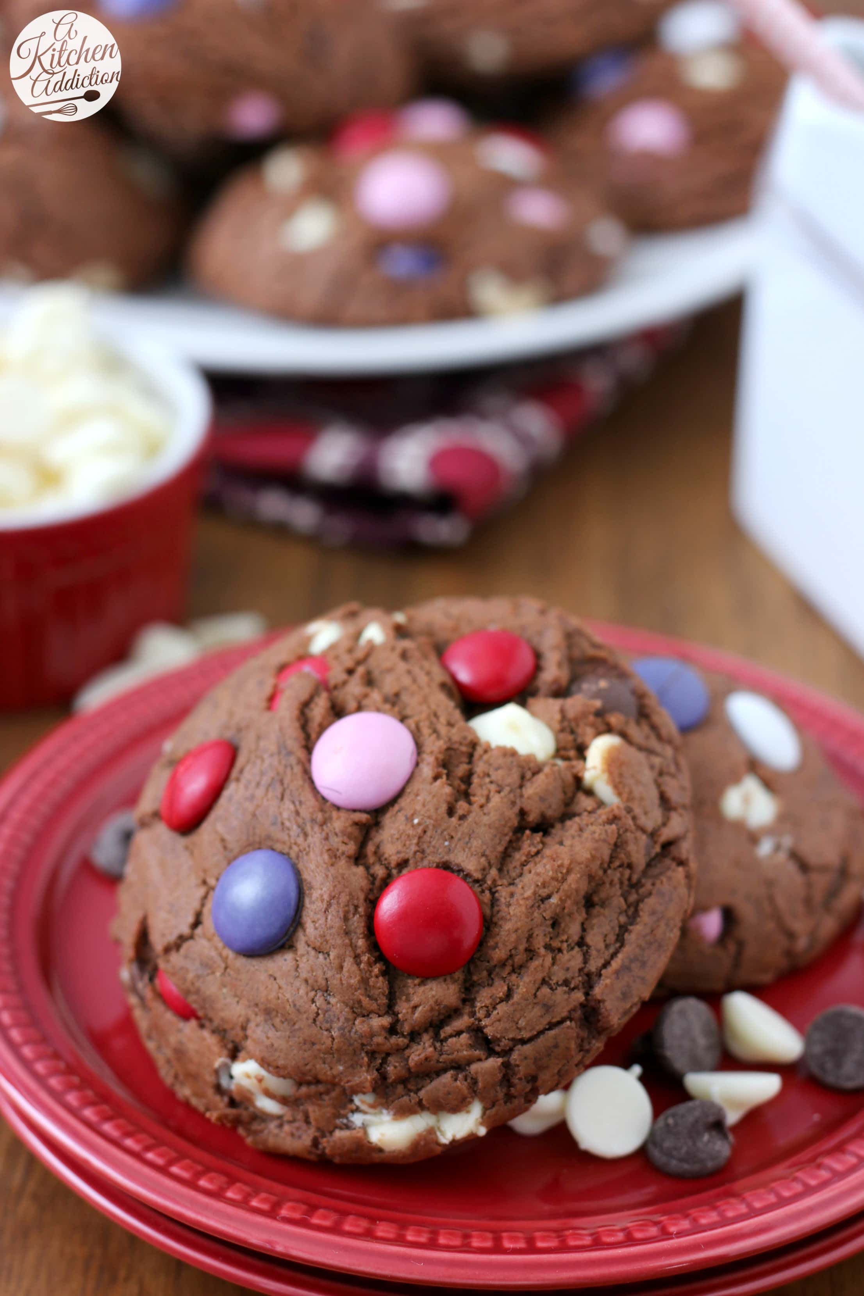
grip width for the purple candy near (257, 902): 0.5 inches
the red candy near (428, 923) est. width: 0.5 inches
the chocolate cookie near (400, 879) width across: 2.9 inches
